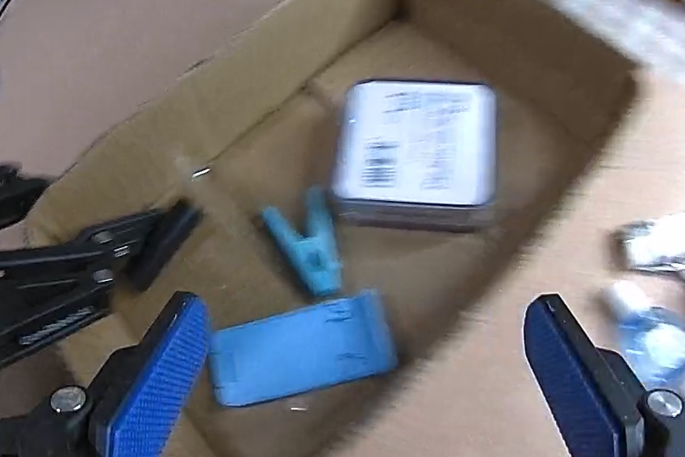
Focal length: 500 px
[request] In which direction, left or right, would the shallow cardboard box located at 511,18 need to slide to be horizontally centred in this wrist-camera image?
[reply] left
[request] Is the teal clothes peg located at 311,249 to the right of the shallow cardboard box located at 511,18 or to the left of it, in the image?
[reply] left
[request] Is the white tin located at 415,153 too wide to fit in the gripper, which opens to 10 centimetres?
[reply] no
